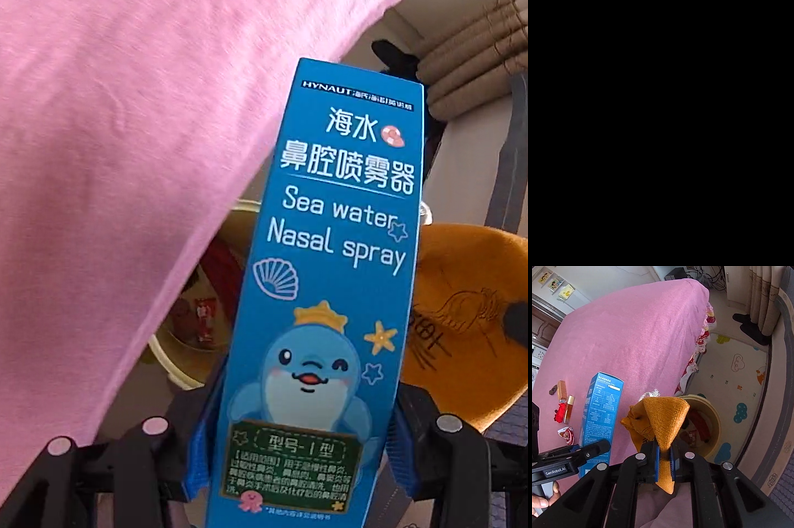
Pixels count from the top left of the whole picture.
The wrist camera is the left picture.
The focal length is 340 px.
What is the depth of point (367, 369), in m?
0.086
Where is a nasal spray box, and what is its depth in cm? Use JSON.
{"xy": [327, 294], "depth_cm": 8.9}
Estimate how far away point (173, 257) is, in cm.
22.7
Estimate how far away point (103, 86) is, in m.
0.164
